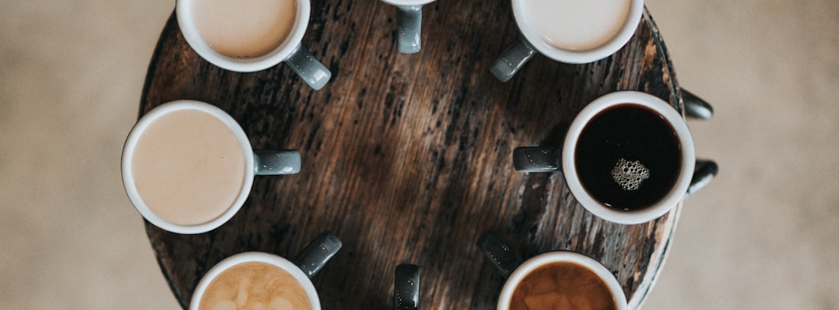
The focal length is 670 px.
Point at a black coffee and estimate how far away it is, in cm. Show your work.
Position in the image: (627, 157)
Edges: (578, 177), (677, 137)
Apparent span = √((677 - 578)² + (177 - 137)²) = 107 px
Actual span ≈ 6.9 cm
Distance from the camera = focal length · actual span / apparent span = 670 · 6.9 / 107 = 43.2 cm
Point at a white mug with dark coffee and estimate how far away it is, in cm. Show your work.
Position in the image: (621, 157)
Edges: (513, 159), (694, 156)
Apparent span = √((694 - 513)² + (159 - 156)²) = 181 px
Actual span ≈ 11.7 cm
Distance from the camera = focal length · actual span / apparent span = 670 · 11.7 / 181 = 43.3 cm
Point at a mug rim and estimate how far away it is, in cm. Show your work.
Position in the image: (130, 172)
Edges: (125, 140), (249, 192)
Apparent span = √((249 - 125)² + (192 - 140)²) = 134 px
Actual span ≈ 8.4 cm
Distance from the camera = focal length · actual span / apparent span = 670 · 8.4 / 134 = 42.0 cm
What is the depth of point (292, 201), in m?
0.460
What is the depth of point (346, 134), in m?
0.461
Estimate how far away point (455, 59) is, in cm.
46.1
